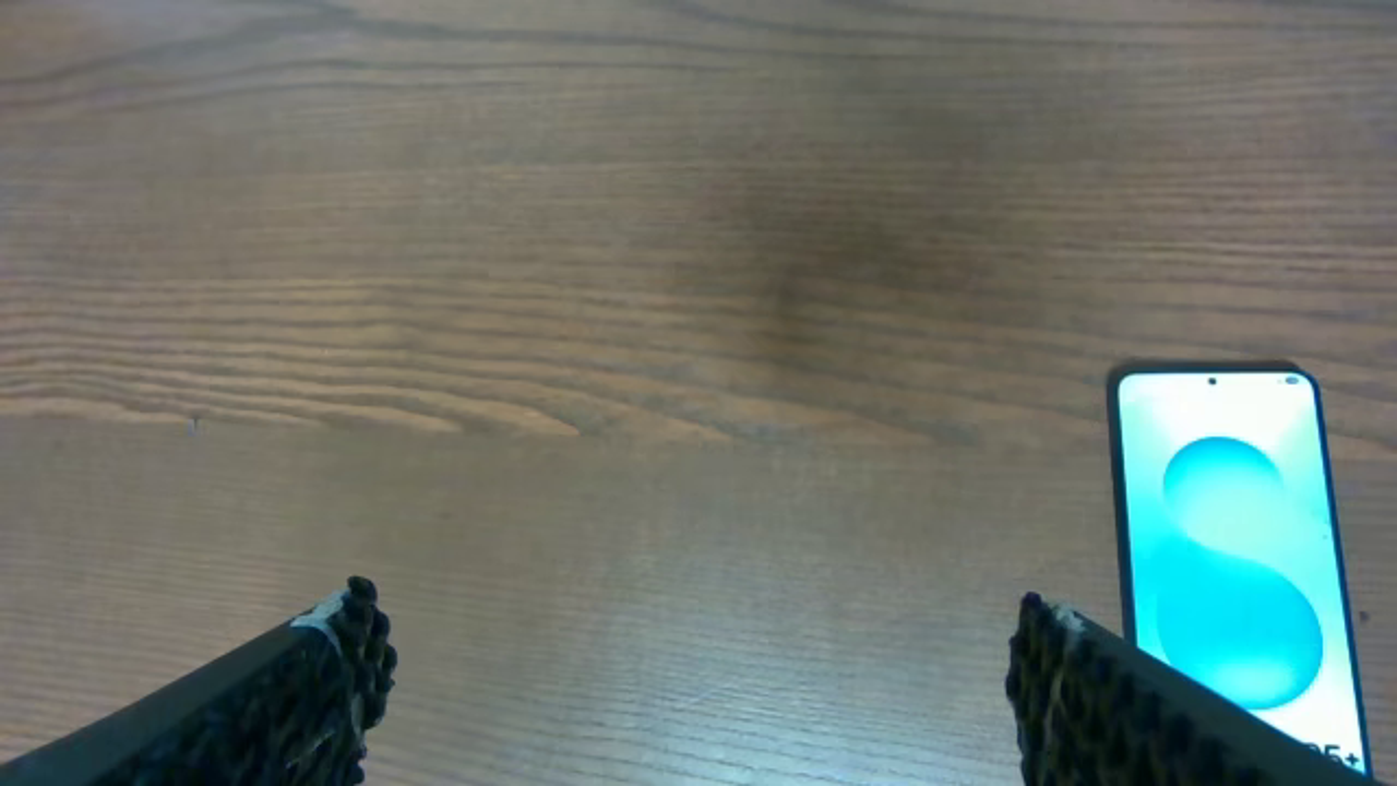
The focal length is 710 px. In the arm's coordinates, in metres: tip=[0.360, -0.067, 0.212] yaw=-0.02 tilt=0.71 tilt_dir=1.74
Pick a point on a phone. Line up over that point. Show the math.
Phone: pixel (1234, 599)
Where the gripper would land: (778, 589)
Offset right in the image ≈ 0.174 m
Offset up in the image ≈ -0.002 m
Image right, in the arm's axes = (cos(yaw), sin(yaw)) = (cos(-0.02), sin(-0.02)) = (1.000, -0.020)
Image up, in the arm's axes = (-sin(yaw), cos(yaw)) = (0.020, 1.000)
Move = offset right × image right + offset up × image up = 0.174 × (1.000, -0.020) + (-0.002) × (0.020, 1.000) = (0.174, -0.005) m
Goal = tip + move = (0.360, -0.067) + (0.174, -0.005) = (0.534, -0.072) m
Distance to move = √(0.174² + (-0.005)²) = 0.174 m
Lined up before the move (within 0.02 m)? 0.174 ≥ 0.02, so no
